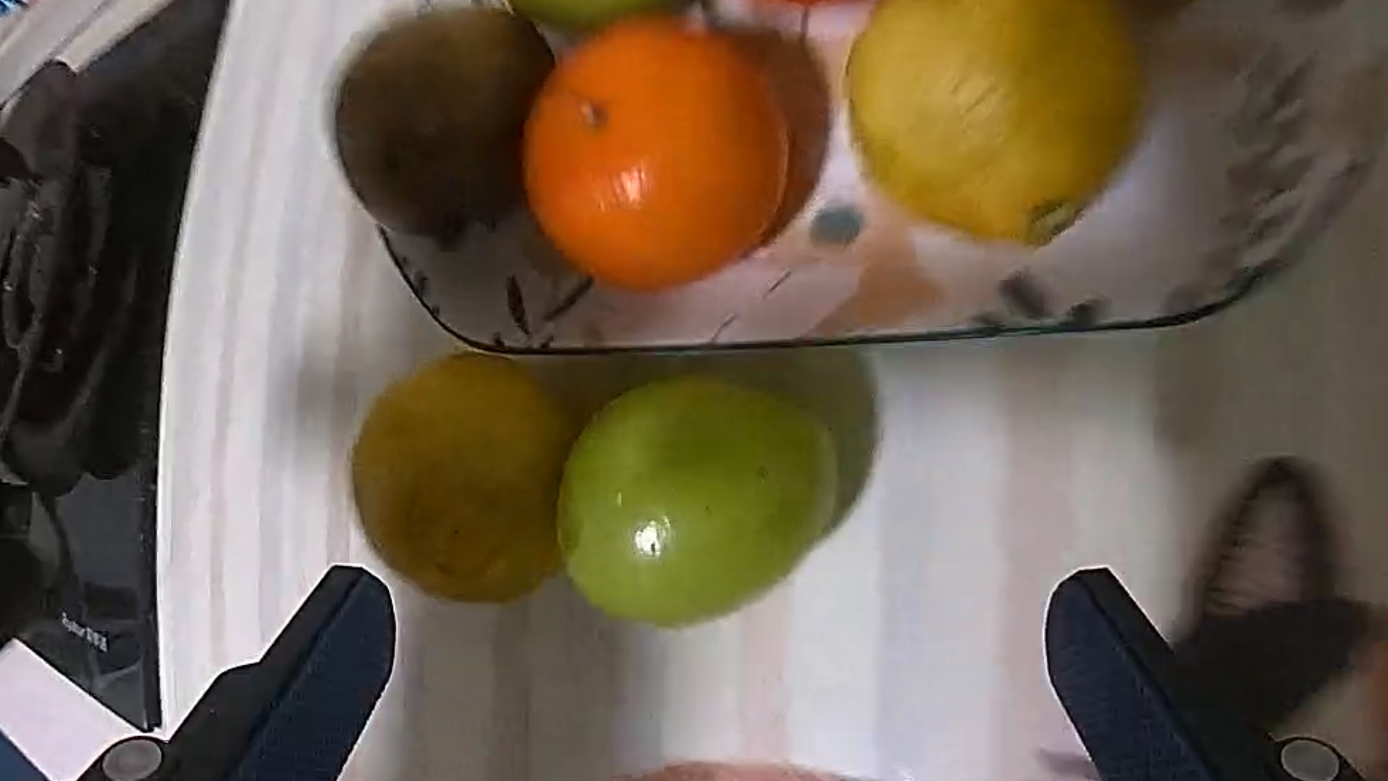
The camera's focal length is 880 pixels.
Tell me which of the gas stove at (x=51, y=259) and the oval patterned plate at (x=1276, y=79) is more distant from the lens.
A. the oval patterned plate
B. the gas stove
B
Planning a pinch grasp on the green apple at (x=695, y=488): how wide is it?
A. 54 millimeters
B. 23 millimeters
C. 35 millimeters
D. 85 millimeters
A
